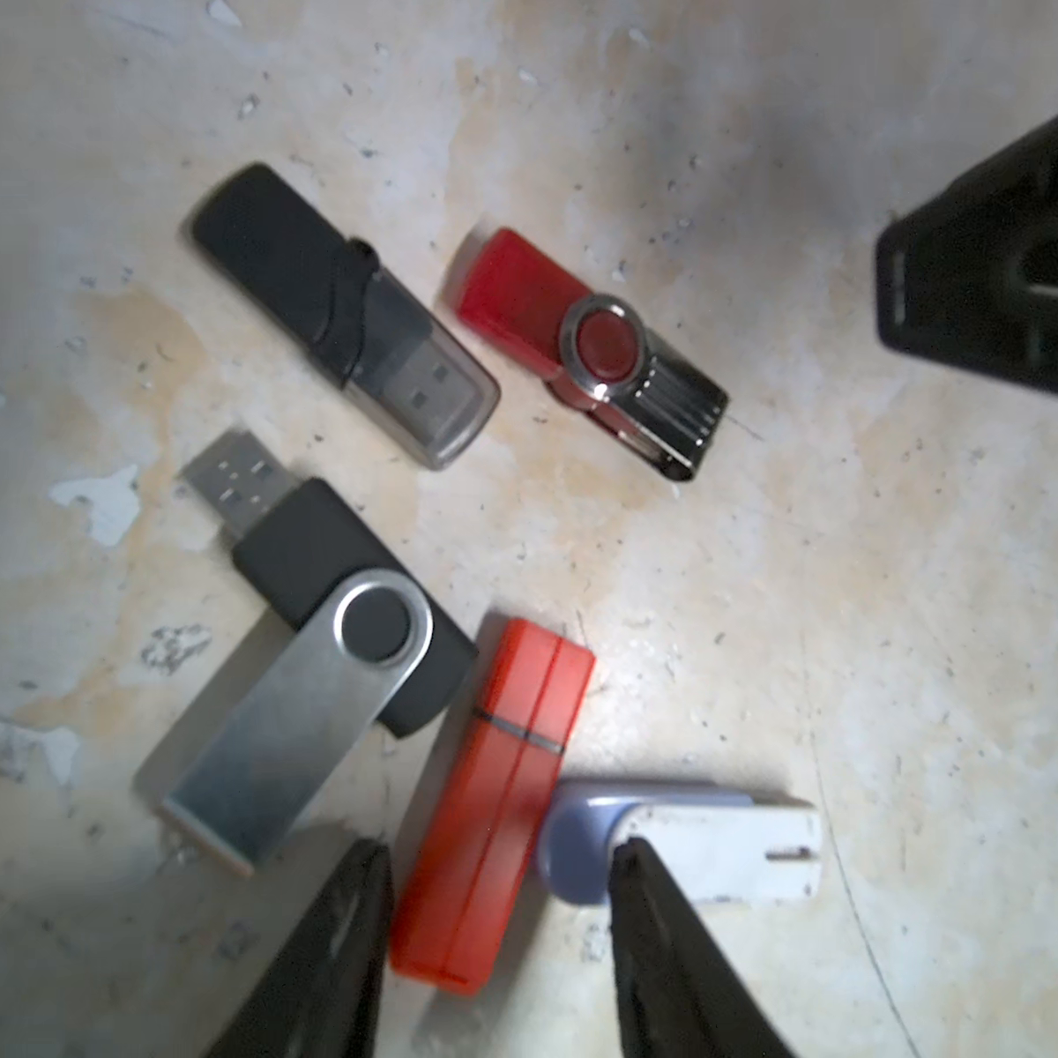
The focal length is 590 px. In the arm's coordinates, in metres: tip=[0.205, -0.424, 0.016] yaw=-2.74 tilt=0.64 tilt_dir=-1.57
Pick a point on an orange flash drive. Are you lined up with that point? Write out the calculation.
Orange flash drive: at (495, 805)
Where the gripper would land if lowered vertically: (514, 864)
Offset right in the image ≈ -0.004 m
Offset up in the image ≈ 0.010 m
Image right, in the arm's axes = (cos(yaw), sin(yaw)) = (cos(-2.74), sin(-2.74)) = (-0.920, -0.391)
Image up, in the arm's axes = (-sin(yaw), cos(yaw)) = (0.391, -0.920)
Move = offset right × image right + offset up × image up = -0.004 × (-0.920, -0.391) + 0.010 × (0.391, -0.920) = (0.008, -0.008) m
New position = tip + move = (0.205, -0.424) + (0.008, -0.008) = (0.213, -0.432) m
Distance to move = √(0.008² + (-0.008)²) = 0.011 m
Lined up (within 0.02 m)? 0.011 < 0.02, so yes
